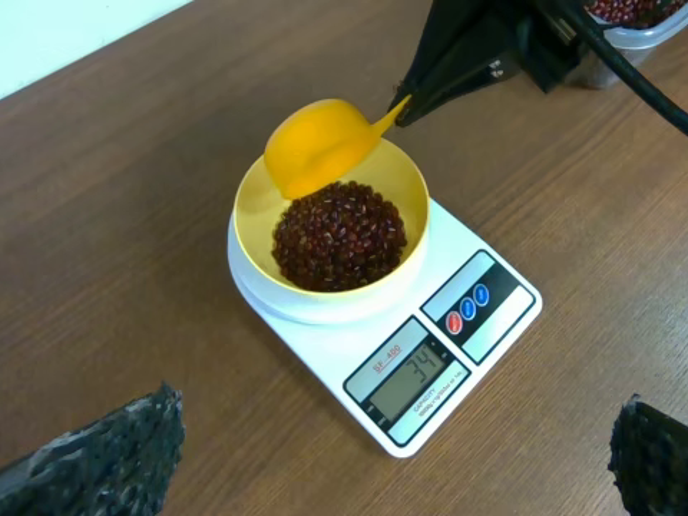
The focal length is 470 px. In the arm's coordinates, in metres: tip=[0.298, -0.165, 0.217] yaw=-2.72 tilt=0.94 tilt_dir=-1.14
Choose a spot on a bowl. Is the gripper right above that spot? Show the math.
Bowl: at (386, 171)
Going straight down, the gripper lands at: (404, 476)
Gap right in the picture ≈ -0.014 m
Gap up in the picture ≈ 0.186 m
Picture right, in the arm's axes = (cos(yaw), sin(yaw)) = (cos(-2.72), sin(-2.72)) = (-0.912, -0.409)
Picture up, in the arm's axes = (-sin(yaw), cos(yaw)) = (0.409, -0.912)
Move = gap right × picture right + gap up × picture up = -0.014 × (-0.912, -0.409) + 0.186 × (0.409, -0.912) = (0.089, -0.164) m
Goal = tip + move = (0.298, -0.165) + (0.089, -0.164) = (0.387, -0.329) m
Length of the move = √(0.089² + (-0.164)²) = 0.187 m
Lined up (within 0.02 m)? 0.187 ≥ 0.02, so no
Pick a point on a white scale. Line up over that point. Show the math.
White scale: at (402, 360)
Going straight down, the gripper lands at: (404, 476)
Gap right in the picture ≈ -0.003 m
Gap up in the picture ≈ 0.069 m
Picture right, in the arm's axes = (cos(yaw), sin(yaw)) = (cos(-2.72), sin(-2.72)) = (-0.912, -0.409)
Picture up, in the arm's axes = (-sin(yaw), cos(yaw)) = (0.409, -0.912)
Move = gap right × picture right + gap up × picture up = -0.003 × (-0.912, -0.409) + 0.069 × (0.409, -0.912) = (0.031, -0.062) m
Goal = tip + move = (0.298, -0.165) + (0.031, -0.062) = (0.329, -0.227) m
Length of the move = √(0.031² + (-0.062)²) = 0.069 m
Lined up already (within 0.02 m)? 0.069 ≥ 0.02, so no
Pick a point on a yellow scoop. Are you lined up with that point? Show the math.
Yellow scoop: at (326, 138)
Going straight down, the gripper lands at: (404, 476)
Gap right in the picture ≈ -0.042 m
Gap up in the picture ≈ 0.155 m
Picture right, in the arm's axes = (cos(yaw), sin(yaw)) = (cos(-2.72), sin(-2.72)) = (-0.912, -0.409)
Picture up, in the arm's axes = (-sin(yaw), cos(yaw)) = (0.409, -0.912)
Move = gap right × picture right + gap up × picture up = -0.042 × (-0.912, -0.409) + 0.155 × (0.409, -0.912) = (0.102, -0.124) m
Goal = tip + move = (0.298, -0.165) + (0.102, -0.124) = (0.400, -0.289) m
Length of the move = √(0.102² + (-0.124)²) = 0.161 m
Lined up (within 0.02 m)? 0.161 ≥ 0.02, so no
